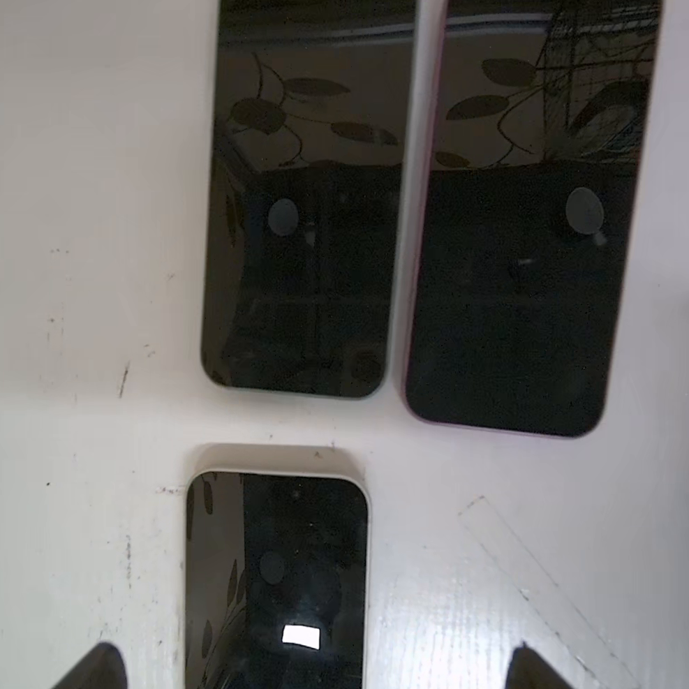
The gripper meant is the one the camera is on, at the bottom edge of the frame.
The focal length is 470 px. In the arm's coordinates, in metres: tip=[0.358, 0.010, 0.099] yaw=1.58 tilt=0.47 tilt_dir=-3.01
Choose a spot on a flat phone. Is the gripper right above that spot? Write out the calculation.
Flat phone: pixel (276, 550)
Spot straight below the gripper: (328, 549)
Offset right in the picture ≈ -0.020 m
Offset up in the picture ≈ -0.002 m
Picture right, in the arm's axes = (cos(yaw), sin(yaw)) = (cos(1.58), sin(1.58)) = (-0.009, 1.000)
Picture up, in the arm's axes = (-sin(yaw), cos(yaw)) = (-1.000, -0.009)
Move = offset right × picture right + offset up × picture up = -0.020 × (-0.009, 1.000) + (-0.002) × (-1.000, -0.009) = (0.002, -0.020) m
New position = tip + move = (0.358, 0.010) + (0.002, -0.020) = (0.360, -0.010) m
Distance to move = √(0.002² + (-0.020)²) = 0.02010 m
Lined up (within 0.02 m)? 0.02010 ≥ 0.02, so no
